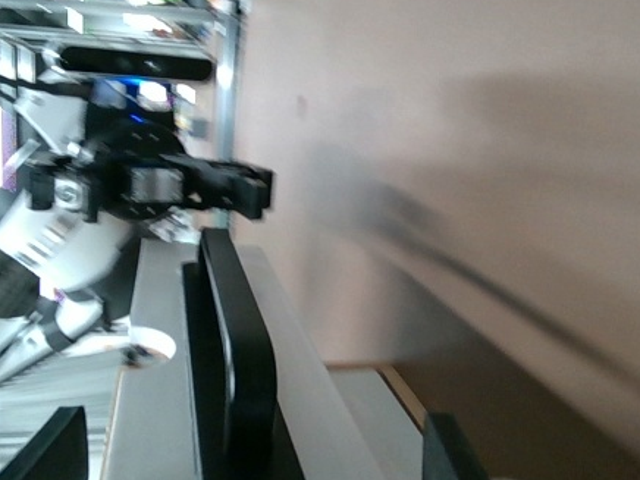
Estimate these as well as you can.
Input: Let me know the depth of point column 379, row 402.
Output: approximately 38.9 centimeters
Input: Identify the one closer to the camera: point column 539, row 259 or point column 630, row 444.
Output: point column 630, row 444
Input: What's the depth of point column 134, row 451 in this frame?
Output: approximately 17.2 centimeters
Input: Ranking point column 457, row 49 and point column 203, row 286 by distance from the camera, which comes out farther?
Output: point column 457, row 49
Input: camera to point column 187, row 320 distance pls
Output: approximately 23.7 centimeters
